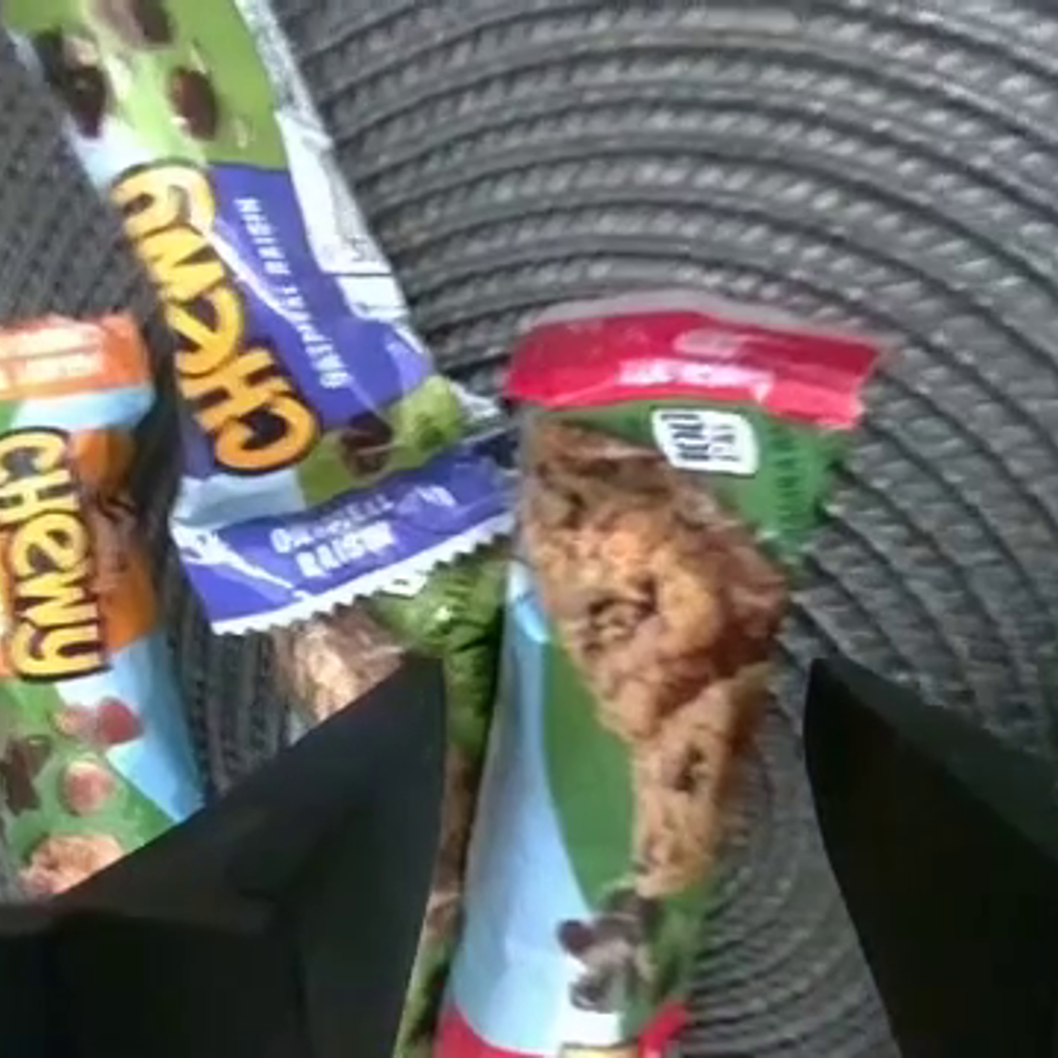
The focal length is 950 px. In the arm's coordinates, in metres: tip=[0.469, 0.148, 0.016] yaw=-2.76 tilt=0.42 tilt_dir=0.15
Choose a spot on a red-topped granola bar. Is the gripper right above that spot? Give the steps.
Red-topped granola bar: at (645, 601)
Going straight down, the gripper lands at: (629, 692)
Error right in the picture ≈ 0.004 m
Error up in the picture ≈ 0.016 m
Picture right, in the arm's axes = (cos(yaw), sin(yaw)) = (cos(-2.76), sin(-2.76)) = (-0.928, -0.372)
Picture up, in the arm's axes = (-sin(yaw), cos(yaw)) = (0.372, -0.928)
Move = error right × picture right + error up × picture up = 0.004 × (-0.928, -0.372) + 0.016 × (0.372, -0.928) = (0.002, -0.016) m
Target = tip + move = (0.469, 0.148) + (0.002, -0.016) = (0.471, 0.132) m
Distance to move = √(0.002² + (-0.016)²) = 0.016 m
Lined up (within 0.02 m)? 0.016 < 0.02, so yes
